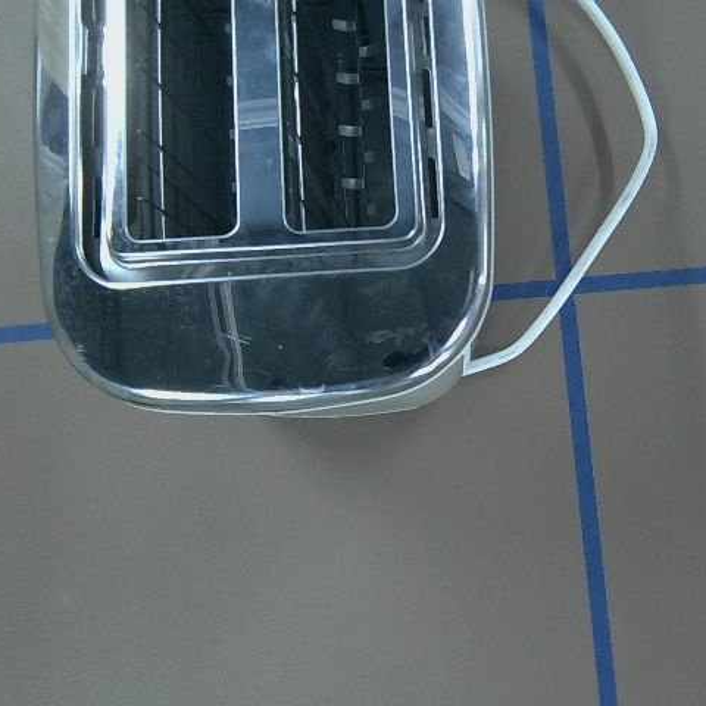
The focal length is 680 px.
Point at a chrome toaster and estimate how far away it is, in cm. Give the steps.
Pixel: (262, 191)
Edges: (37, 208), (491, 208)
Apparent size = 491 - 37 = 454 px
True size ≈ 15.1 cm
Distance = focal length · true size / apparent size = 680 · 15.1 / 454 = 22.6 cm
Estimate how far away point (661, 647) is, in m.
0.387
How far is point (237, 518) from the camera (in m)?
0.397
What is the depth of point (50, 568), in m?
0.395
